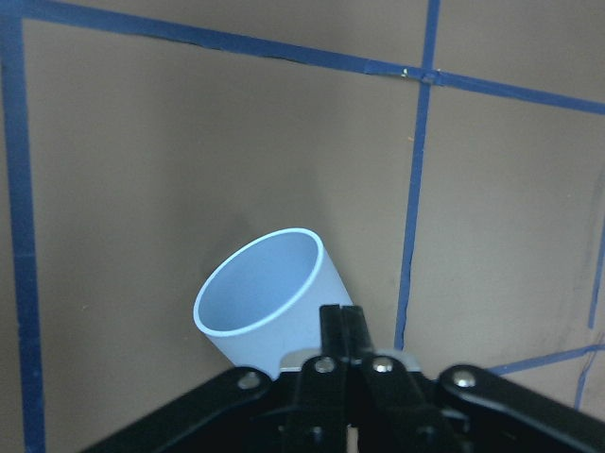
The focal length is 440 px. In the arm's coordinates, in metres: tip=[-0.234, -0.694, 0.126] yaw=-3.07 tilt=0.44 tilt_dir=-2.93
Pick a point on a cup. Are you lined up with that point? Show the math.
Cup: pixel (257, 306)
Going straight down, the gripper lands at: (267, 277)
Offset right in the image ≈ -0.005 m
Offset up in the image ≈ -0.016 m
Image right, in the arm's axes = (cos(yaw), sin(yaw)) = (cos(-3.07), sin(-3.07)) = (-0.997, -0.072)
Image up, in the arm's axes = (-sin(yaw), cos(yaw)) = (0.072, -0.997)
Move = offset right × image right + offset up × image up = -0.005 × (-0.997, -0.072) + (-0.016) × (0.072, -0.997) = (0.004, 0.016) m
New position = tip + move = (-0.234, -0.694) + (0.004, 0.016) = (-0.230, -0.678) m
Length of the move = √(0.004² + 0.016²) = 0.016 m
Lined up (within 0.02 m)? 0.016 < 0.02, so yes
